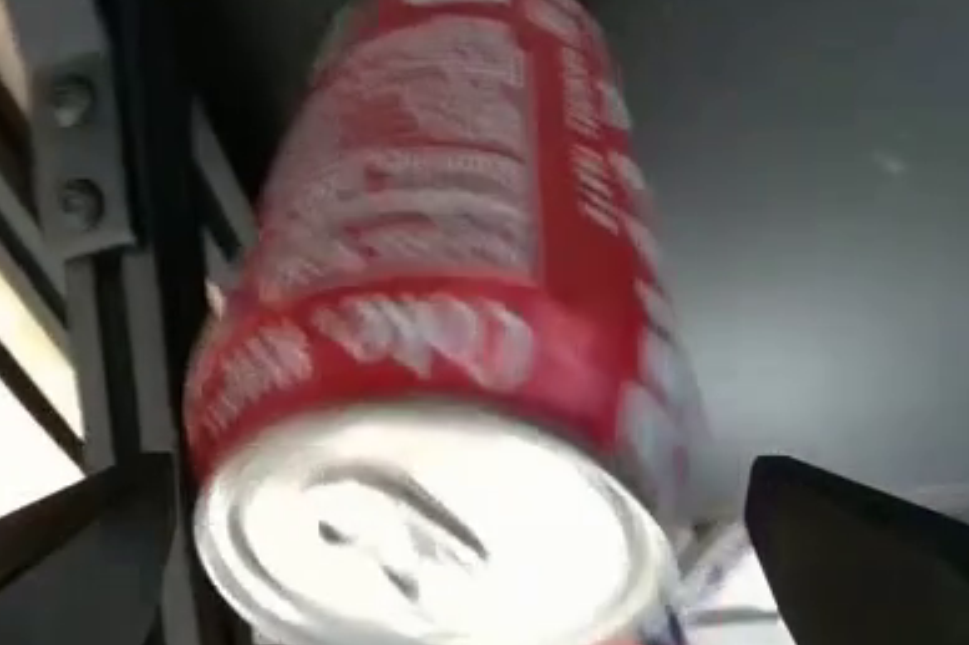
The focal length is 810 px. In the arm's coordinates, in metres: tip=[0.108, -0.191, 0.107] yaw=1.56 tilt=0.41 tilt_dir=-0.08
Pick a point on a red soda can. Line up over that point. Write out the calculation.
Red soda can: at (429, 387)
Going straight down, the gripper lands at: (460, 484)
Error right in the image ≈ -0.004 m
Error up in the image ≈ 0.029 m
Image right, in the arm's axes = (cos(yaw), sin(yaw)) = (cos(1.56), sin(1.56)) = (0.011, 1.000)
Image up, in the arm's axes = (-sin(yaw), cos(yaw)) = (-1.000, 0.011)
Move = error right × image right + error up × image up = -0.004 × (0.011, 1.000) + 0.029 × (-1.000, 0.011) = (-0.029, -0.004) m
New position = tip + move = (0.108, -0.191) + (-0.029, -0.004) = (0.079, -0.195) m
Distance to move = √((-0.029)² + (-0.004)²) = 0.029 m
Lined up to begin with (within 0.02 m)? 0.029 ≥ 0.02, so no
